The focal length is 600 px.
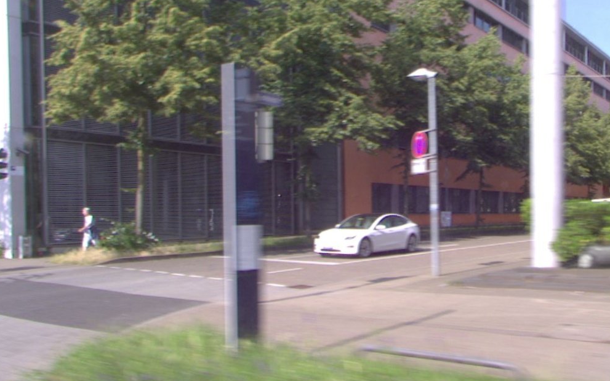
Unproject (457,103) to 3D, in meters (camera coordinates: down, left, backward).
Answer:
(-4.36, -7.92, -30.78)

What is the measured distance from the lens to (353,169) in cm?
3525

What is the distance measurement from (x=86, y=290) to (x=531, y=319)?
934cm

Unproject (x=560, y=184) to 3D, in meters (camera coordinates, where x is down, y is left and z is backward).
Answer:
(-0.12, -5.05, -11.40)

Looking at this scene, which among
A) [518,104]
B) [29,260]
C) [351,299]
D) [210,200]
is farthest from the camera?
[518,104]

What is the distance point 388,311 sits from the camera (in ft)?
29.6

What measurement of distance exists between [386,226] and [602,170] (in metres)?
37.5

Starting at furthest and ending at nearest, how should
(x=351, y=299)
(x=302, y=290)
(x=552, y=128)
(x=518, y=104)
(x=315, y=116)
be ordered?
(x=518, y=104) → (x=315, y=116) → (x=302, y=290) → (x=552, y=128) → (x=351, y=299)

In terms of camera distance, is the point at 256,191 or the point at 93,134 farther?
the point at 93,134

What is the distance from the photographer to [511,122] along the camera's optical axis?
41468 mm

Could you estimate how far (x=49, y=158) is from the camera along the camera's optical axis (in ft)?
74.7

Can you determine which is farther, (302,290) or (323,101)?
(323,101)

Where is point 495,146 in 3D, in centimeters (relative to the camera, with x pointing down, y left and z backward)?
(-286, -1259, -3876)

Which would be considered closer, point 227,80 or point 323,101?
point 227,80

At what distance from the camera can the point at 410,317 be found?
27.0 ft

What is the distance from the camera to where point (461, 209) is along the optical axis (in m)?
45.4

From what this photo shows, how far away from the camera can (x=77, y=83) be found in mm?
18107

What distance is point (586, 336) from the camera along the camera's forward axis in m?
6.35

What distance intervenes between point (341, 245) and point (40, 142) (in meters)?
11.8

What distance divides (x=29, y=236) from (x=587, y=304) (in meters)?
18.8

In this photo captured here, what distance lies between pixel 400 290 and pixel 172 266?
8.22 meters

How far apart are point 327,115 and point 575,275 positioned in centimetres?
1587

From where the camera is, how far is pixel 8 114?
22038 millimetres
